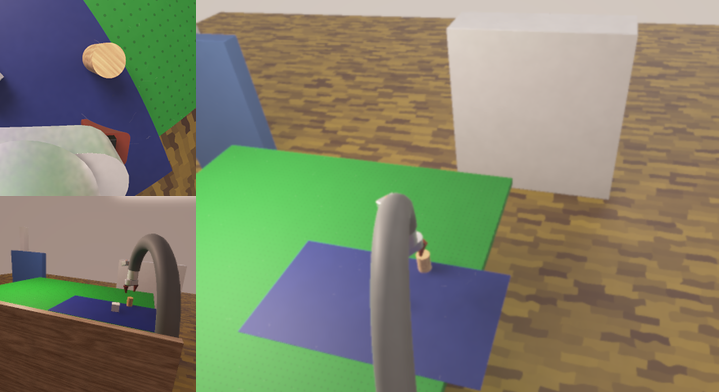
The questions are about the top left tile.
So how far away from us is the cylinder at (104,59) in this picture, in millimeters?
203 mm

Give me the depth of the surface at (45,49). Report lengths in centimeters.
23.7 cm

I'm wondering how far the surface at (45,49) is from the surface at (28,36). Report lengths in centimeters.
2.7 cm

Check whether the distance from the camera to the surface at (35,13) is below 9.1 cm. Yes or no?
no

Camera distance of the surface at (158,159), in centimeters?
32.1 cm

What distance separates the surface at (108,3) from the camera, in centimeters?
24.5 cm

